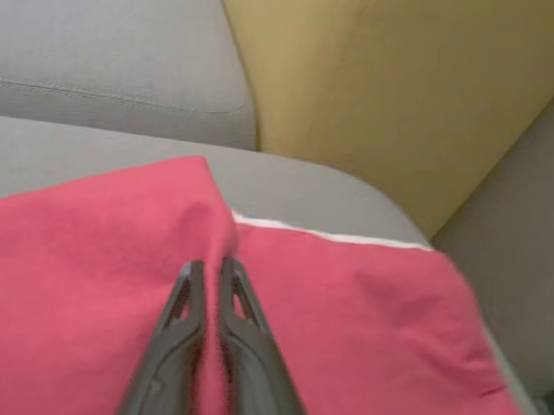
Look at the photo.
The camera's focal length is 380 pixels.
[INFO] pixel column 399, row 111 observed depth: 0.471m
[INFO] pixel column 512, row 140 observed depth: 0.537m
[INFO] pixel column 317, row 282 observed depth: 0.210m
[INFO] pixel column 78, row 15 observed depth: 0.551m
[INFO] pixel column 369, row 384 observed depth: 0.171m
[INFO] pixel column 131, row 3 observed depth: 0.678m
